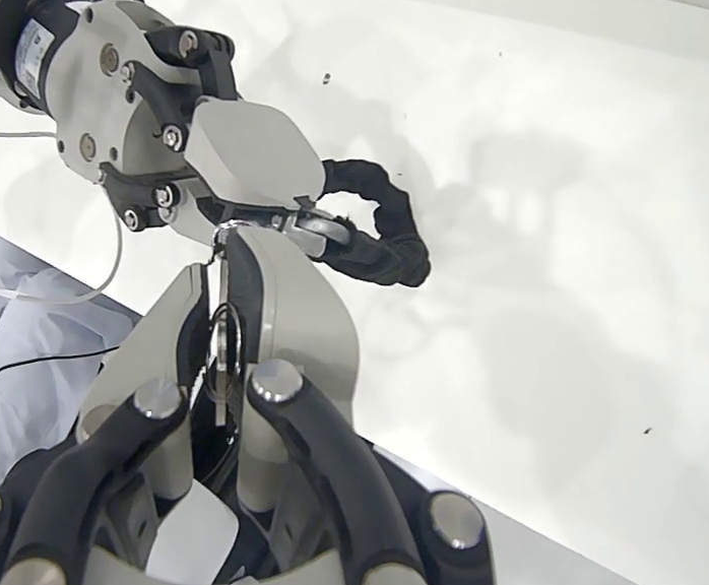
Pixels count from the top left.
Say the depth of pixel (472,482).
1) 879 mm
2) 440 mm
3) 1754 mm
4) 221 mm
2)
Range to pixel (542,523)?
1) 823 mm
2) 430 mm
2)
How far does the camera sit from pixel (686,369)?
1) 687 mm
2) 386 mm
2)
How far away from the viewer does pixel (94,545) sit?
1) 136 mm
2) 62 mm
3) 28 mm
2)
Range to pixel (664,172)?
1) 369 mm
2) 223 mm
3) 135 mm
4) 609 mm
1)
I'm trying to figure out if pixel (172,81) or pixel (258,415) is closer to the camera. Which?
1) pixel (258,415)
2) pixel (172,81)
1)
